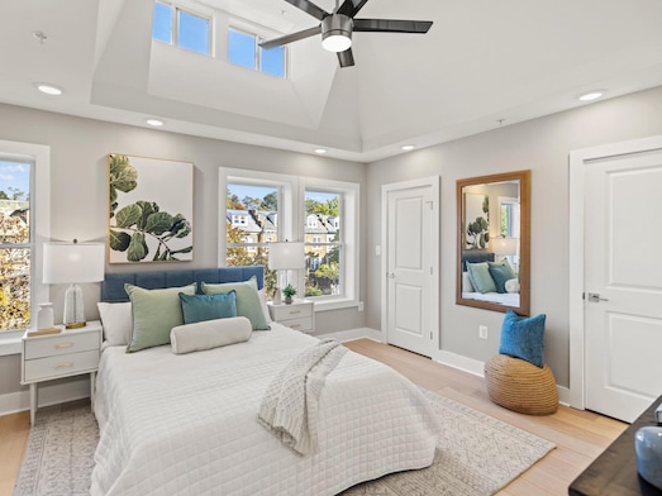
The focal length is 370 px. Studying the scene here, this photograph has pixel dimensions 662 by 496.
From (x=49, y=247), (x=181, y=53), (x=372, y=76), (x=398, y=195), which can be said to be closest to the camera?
(x=49, y=247)

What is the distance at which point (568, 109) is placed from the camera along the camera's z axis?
314 centimetres

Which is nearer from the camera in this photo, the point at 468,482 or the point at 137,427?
the point at 137,427

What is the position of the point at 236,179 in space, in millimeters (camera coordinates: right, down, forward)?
(-1050, -758, 3934)

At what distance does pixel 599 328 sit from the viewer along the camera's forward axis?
9.95 ft

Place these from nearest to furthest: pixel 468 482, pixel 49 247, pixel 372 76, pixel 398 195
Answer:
1. pixel 468 482
2. pixel 49 247
3. pixel 372 76
4. pixel 398 195

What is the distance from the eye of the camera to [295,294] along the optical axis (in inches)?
162

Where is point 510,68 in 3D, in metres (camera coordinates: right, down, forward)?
(1.38, -1.39, 2.91)

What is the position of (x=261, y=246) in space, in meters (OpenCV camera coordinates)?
(-0.81, -0.02, 4.13)

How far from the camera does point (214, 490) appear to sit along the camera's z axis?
151 cm

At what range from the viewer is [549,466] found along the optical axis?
2347 mm

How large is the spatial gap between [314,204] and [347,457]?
3.21 meters

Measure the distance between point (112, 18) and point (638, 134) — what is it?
12.6 ft

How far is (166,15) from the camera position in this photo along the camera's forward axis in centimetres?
295

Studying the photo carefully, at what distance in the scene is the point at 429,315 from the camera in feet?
14.1

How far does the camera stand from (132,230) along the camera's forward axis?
320cm

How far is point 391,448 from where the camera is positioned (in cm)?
212

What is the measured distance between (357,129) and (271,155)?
1.05 m

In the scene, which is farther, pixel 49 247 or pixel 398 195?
pixel 398 195

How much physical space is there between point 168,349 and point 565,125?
11.9 feet

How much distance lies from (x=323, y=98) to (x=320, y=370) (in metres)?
2.79

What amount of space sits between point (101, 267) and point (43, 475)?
4.43 ft

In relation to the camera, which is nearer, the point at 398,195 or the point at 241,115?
the point at 241,115
